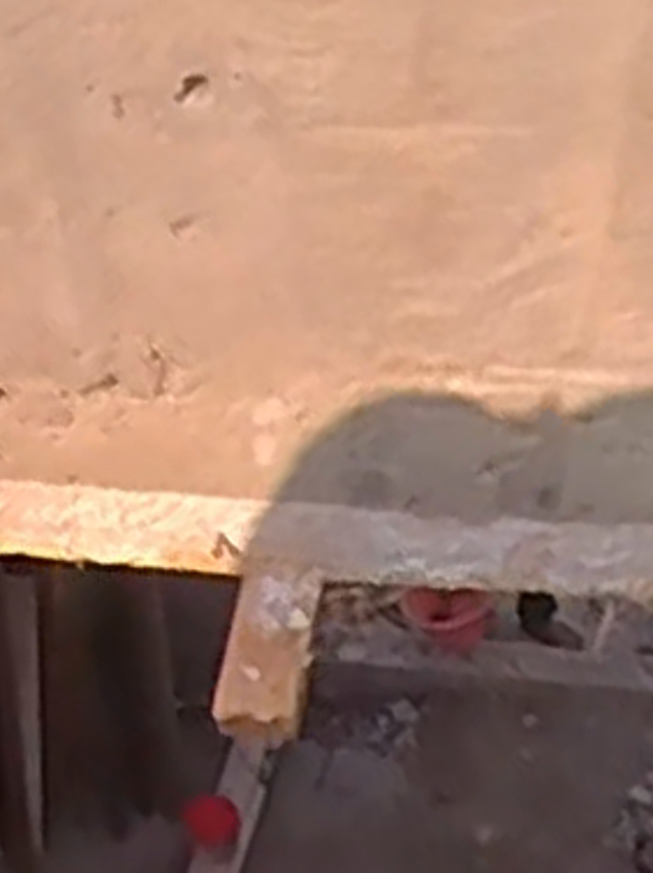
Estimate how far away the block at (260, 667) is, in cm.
49.5
